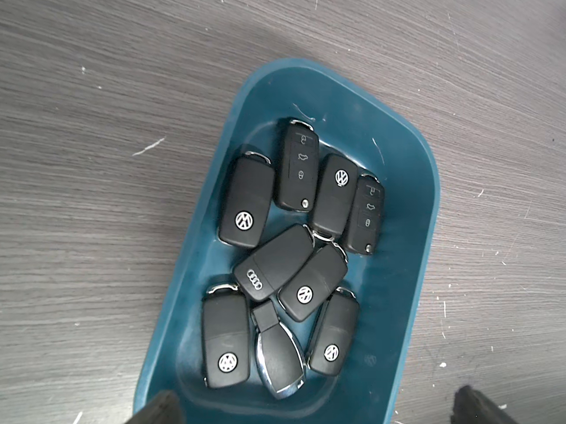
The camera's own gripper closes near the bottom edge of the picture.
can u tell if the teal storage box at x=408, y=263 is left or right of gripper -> right
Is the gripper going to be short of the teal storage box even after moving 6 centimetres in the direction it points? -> yes
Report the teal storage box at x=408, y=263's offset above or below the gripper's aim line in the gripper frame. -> 3.1 centimetres down
